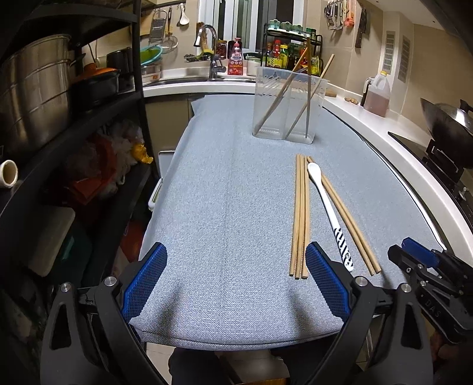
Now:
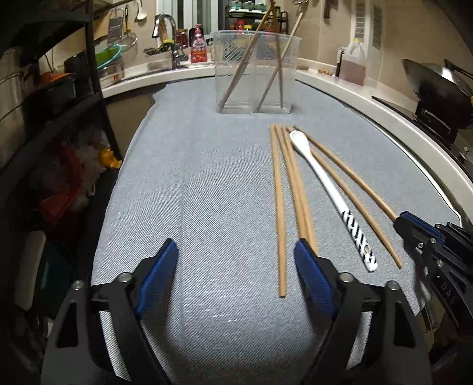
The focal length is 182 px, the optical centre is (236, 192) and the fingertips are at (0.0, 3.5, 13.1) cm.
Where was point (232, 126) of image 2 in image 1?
[264, 150]
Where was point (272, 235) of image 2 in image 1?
[284, 236]
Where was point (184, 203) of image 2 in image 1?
[227, 205]
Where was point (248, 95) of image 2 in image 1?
[280, 122]
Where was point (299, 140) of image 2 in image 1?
[314, 170]
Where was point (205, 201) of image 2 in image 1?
[241, 207]
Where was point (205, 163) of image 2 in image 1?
[243, 180]
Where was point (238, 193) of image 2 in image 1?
[265, 205]
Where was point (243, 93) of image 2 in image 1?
[276, 120]
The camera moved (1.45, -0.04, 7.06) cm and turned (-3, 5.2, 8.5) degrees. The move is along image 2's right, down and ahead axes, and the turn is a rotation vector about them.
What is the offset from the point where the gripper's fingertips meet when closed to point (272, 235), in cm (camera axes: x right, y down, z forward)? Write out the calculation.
Same point in image 1: (284, 236)
Lens distortion: too large to triangulate
Depth by eye: about 13.0 cm
Right of the camera = (x - centre x) * depth / focal length = (272 - 236) * 13.0 / 182 = 2.6 cm
Down from the camera = (y - centre y) * depth / focal length = (235 - 192) * 13.0 / 182 = 3.1 cm
Offset = (right, down, depth) - fingertips = (2.6, 3.1, 13.0) - (0.0, 3.5, 13.1) = (2.6, -0.4, -0.1) cm
Is that point where the fingertips would close? maybe
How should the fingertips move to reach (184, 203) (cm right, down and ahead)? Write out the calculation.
Same point in image 1: (227, 205)
Lens distortion: small
Without the rotation = (227, 205) rotated by (3, -5.2, -8.5) degrees = (212, 198)
Parallax in x = 212 - 184 = 28 px
Pixels from centre = 212 - 236 = -24 px
Depth = (focal length * move right - pixels from centre * move ahead) / parallax = (182 * 1.45 - (-24) * 7.06) / 28 = (263.9 - (-169.44)) / 28 = 433.34 / 28 = 15.5 cm
Right of the camera: about -4.6 cm
Down from the camera: about 0.9 cm
Offset = (right, down, depth) - fingertips = (-4.6, 0.9, 15.5) - (0.0, 3.5, 13.1) = (-4.6, -2.6, 2.4) cm
Is that point where the fingertips would close? no
